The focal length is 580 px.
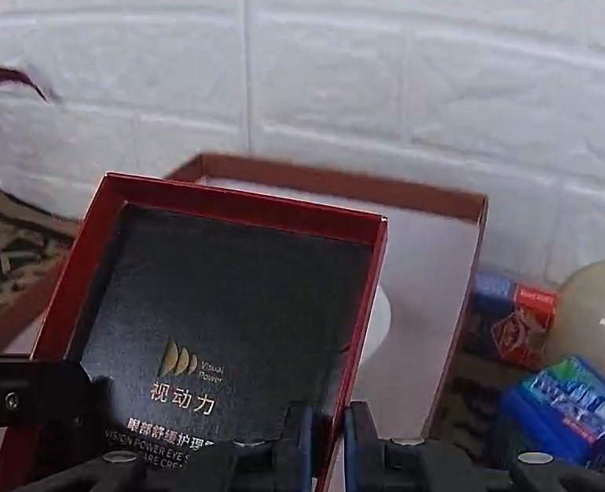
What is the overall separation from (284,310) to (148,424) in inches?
2.23

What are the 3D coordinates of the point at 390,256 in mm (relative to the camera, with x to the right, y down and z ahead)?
(52, 6, 348)

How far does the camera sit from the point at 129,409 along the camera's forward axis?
0.585 feet

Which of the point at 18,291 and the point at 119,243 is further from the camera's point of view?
the point at 18,291

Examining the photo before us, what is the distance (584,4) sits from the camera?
25.8 cm

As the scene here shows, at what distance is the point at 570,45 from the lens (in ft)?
0.897

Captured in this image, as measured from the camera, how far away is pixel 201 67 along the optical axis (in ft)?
1.250

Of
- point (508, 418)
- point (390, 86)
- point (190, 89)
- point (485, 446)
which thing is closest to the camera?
point (508, 418)

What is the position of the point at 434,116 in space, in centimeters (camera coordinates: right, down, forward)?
(7.6, -7.5, 32.9)

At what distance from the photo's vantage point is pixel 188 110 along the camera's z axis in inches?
15.91

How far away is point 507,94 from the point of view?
30.3 cm

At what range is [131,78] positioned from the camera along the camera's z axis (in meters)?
0.412

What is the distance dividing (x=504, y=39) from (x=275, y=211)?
18.9 centimetres

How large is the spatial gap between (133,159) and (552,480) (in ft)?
1.398

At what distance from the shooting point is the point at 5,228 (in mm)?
495

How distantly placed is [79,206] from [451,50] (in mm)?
358

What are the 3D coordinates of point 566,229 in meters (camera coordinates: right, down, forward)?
(0.157, -0.011, 0.325)

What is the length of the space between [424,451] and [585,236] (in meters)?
0.277

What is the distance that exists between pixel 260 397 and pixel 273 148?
25.4 cm

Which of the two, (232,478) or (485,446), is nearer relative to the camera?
(232,478)

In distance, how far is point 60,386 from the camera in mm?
172

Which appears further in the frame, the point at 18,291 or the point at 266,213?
the point at 18,291

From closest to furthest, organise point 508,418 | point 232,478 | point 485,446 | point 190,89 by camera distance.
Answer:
1. point 232,478
2. point 508,418
3. point 485,446
4. point 190,89
